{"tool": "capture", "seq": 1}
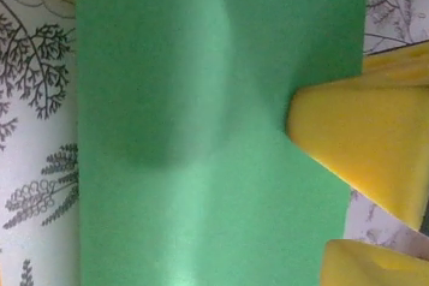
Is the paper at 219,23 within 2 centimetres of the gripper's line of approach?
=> No.
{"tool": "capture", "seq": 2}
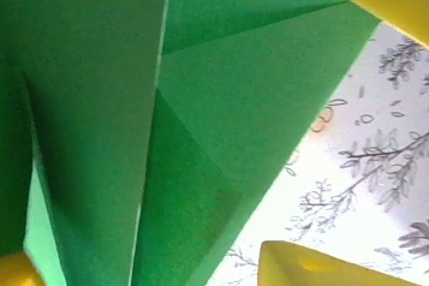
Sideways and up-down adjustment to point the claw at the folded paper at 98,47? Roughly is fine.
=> Left: 1 centimetre, up: 5 centimetres.
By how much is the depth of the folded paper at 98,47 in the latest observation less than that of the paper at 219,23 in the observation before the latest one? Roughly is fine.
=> 4 centimetres.
